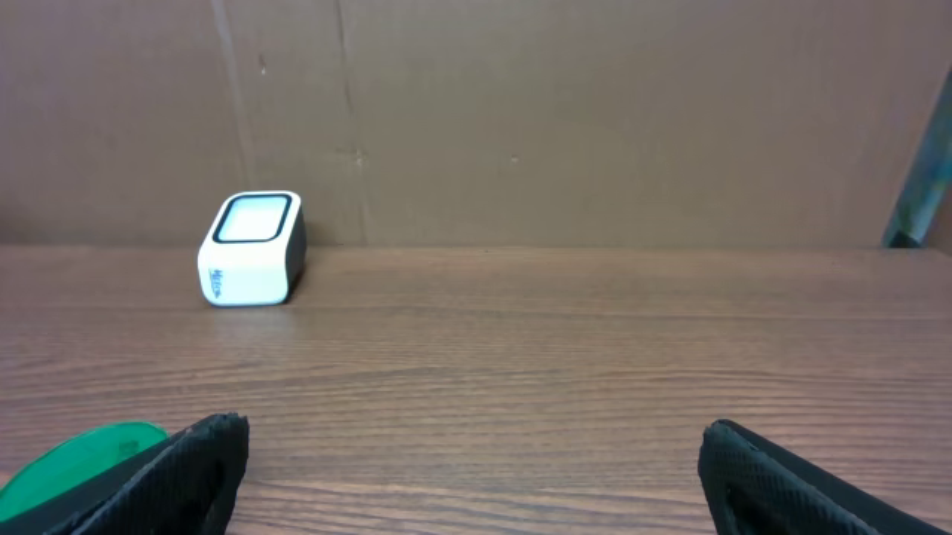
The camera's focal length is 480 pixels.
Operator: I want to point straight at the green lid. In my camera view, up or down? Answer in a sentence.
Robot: For pointing at the green lid, the required shift in the wrist image is down.
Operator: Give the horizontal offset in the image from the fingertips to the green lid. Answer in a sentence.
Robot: Measured left/right from the fingertips, the green lid sits 0.173 m to the left.
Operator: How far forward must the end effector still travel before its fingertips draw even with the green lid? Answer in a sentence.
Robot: The axial distance from the jaws to the green lid is 0.099 m.
